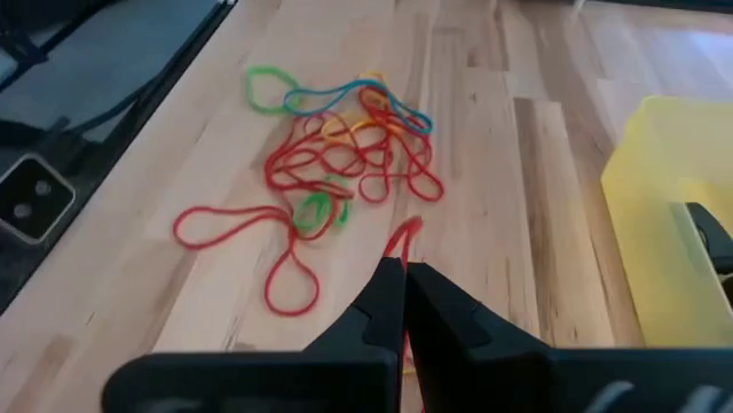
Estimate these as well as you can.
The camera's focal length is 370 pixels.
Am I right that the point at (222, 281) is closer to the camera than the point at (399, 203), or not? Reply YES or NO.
YES
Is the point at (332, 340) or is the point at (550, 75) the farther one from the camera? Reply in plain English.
Farther: the point at (550, 75)
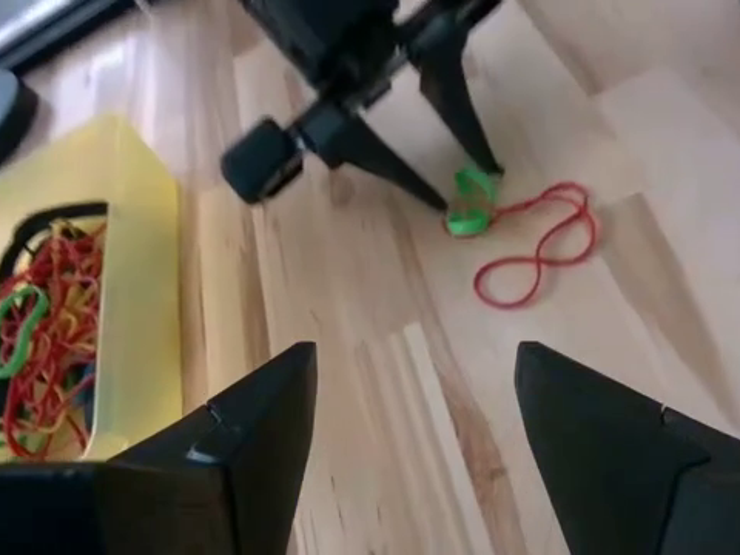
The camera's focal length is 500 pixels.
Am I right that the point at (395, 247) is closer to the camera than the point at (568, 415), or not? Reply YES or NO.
NO
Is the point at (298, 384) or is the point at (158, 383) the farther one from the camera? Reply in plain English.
Farther: the point at (158, 383)
